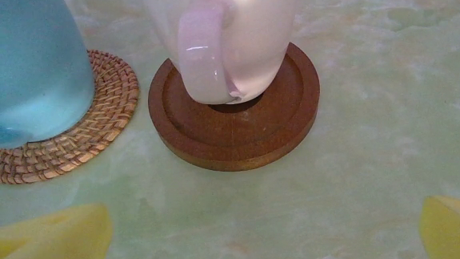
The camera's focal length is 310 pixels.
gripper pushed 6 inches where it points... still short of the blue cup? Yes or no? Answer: No.
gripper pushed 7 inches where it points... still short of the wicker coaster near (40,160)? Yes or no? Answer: No.
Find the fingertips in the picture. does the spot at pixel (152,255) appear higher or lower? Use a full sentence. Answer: In the picture, the spot at pixel (152,255) appears lower than the fingertips.
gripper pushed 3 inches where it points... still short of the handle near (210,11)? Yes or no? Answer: No.
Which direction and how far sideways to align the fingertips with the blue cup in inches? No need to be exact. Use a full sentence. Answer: Laterally, the blue cup lies away from the gripper tips by 4 inches to the left.
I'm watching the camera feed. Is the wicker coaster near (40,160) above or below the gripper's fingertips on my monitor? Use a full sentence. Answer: The wicker coaster near (40,160) appears above the gripper's fingertips in the photo.
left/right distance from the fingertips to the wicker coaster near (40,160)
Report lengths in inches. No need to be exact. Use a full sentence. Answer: Seen from the wrist camera, the wicker coaster near (40,160) is offset from the fingertips by 5 inches to the left.
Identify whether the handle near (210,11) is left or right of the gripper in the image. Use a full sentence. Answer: To center on the handle near (210,11), the arm must translate left.
